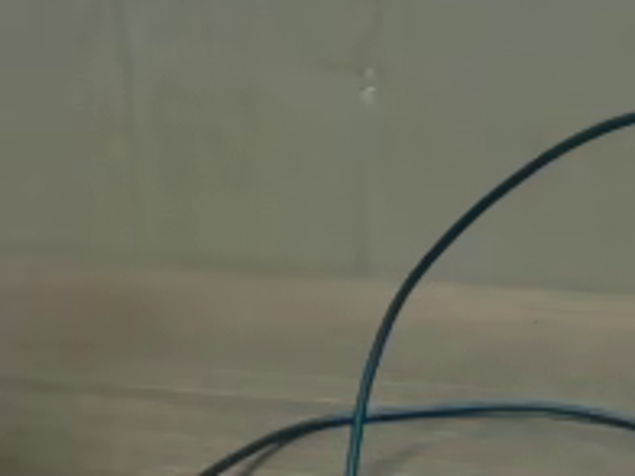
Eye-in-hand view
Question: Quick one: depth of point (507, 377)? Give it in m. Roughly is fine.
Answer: about 0.52 m

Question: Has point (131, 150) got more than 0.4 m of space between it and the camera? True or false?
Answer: true

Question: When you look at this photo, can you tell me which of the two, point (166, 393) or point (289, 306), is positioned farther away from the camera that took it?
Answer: point (289, 306)

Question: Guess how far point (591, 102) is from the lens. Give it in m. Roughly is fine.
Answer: about 0.58 m

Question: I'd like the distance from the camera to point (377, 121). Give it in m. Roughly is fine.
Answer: about 0.62 m

